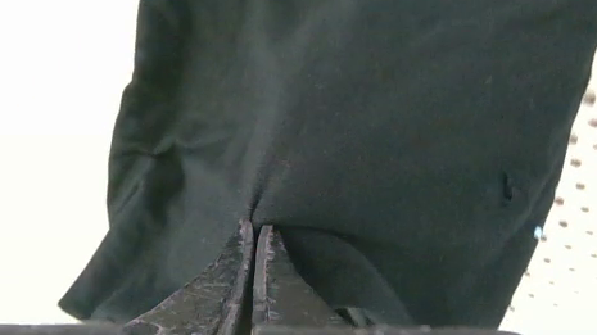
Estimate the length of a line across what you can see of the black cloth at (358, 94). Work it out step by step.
True size ≈ 22.7 cm
Endpoints: (126, 90), (580, 98)
Size in pixels = √((580 − 126)² + (98 − 90)²) = 454 px
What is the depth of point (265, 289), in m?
0.093
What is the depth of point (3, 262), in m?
0.433
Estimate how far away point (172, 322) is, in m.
0.077
